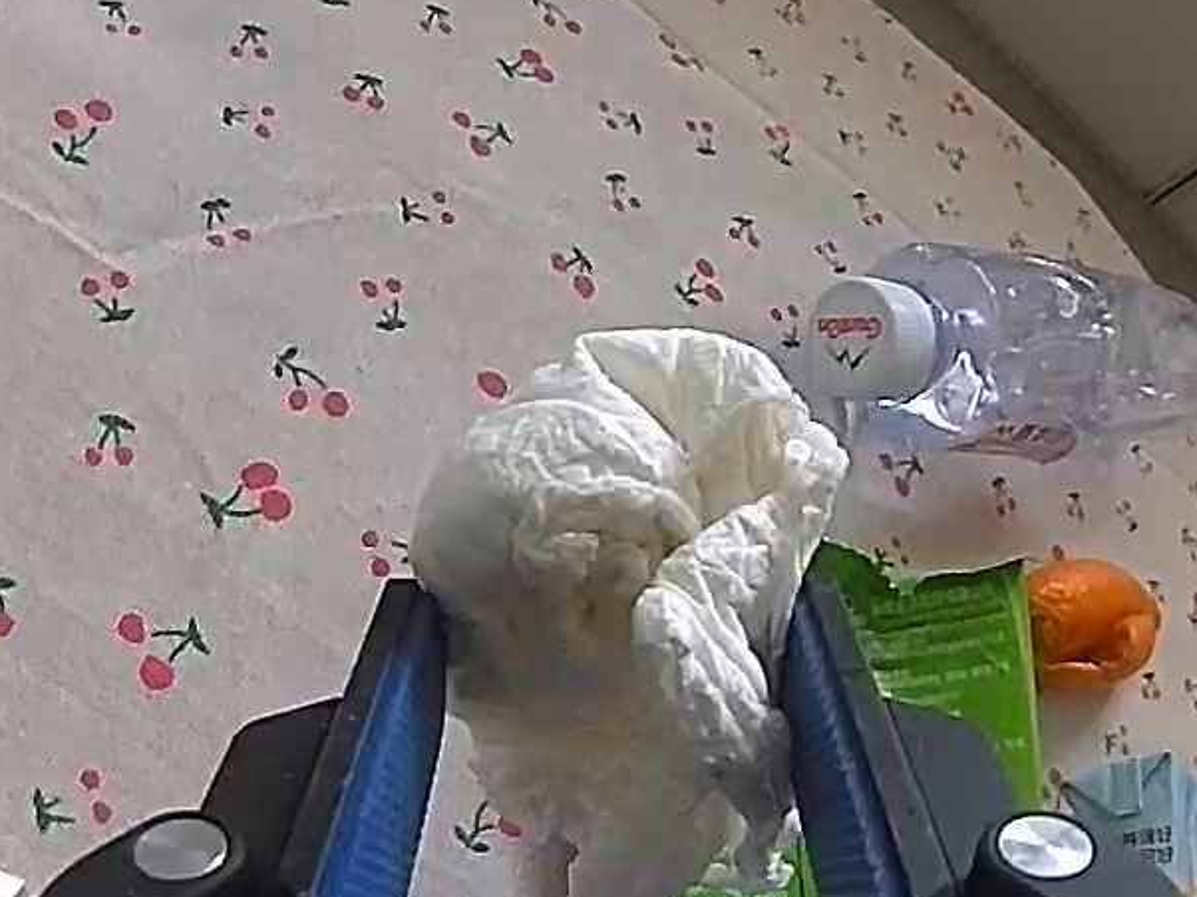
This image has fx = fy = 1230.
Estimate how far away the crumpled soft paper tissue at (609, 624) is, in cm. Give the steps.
Physical size ~ 3.3 cm
Edge pixels: (432, 596), (777, 652)
Size in the image = sqrt((777 - 432)**2 + (652 - 596)**2) = 350 px
Depth = focal length * physical size / size in the image = 1230 * 3.3 / 350 = 11.6 cm
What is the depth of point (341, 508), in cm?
23.1
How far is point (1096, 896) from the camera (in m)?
0.069
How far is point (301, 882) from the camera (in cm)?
7.4
